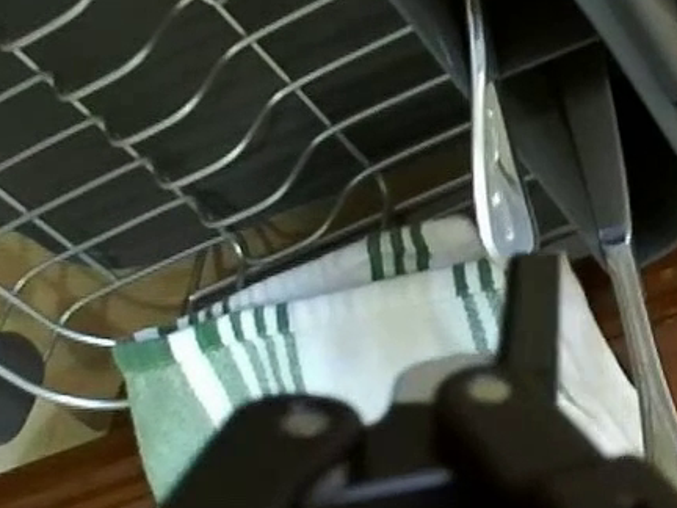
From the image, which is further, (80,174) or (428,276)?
(80,174)

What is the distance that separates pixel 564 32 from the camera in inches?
15.33

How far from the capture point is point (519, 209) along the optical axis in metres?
0.388

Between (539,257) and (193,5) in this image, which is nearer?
(539,257)

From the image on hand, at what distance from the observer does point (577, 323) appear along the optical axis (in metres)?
0.474

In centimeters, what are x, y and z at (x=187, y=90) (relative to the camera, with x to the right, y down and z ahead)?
(-6.6, -7.5, 53.9)

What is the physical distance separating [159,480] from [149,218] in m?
0.130

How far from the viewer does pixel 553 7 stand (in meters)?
0.394

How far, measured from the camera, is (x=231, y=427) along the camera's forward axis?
119mm

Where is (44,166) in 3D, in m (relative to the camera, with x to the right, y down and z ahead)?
(-0.138, -0.043, 0.590)

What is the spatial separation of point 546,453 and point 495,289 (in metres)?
0.384

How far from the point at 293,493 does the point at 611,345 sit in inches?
15.79

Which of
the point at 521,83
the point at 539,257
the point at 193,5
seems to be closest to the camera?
the point at 539,257

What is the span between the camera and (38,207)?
2.015 ft

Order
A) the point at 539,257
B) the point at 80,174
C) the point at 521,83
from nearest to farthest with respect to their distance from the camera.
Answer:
the point at 539,257, the point at 521,83, the point at 80,174

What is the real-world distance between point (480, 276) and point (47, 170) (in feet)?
0.746

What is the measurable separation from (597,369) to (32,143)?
289 mm

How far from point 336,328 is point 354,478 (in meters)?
0.416

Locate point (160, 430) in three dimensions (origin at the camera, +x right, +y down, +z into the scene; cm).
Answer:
(-8.2, 8.3, 57.9)

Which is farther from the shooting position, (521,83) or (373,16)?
(373,16)

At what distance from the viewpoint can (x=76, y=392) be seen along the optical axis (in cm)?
65.8

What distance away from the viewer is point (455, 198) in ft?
1.828

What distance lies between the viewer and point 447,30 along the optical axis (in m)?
0.378
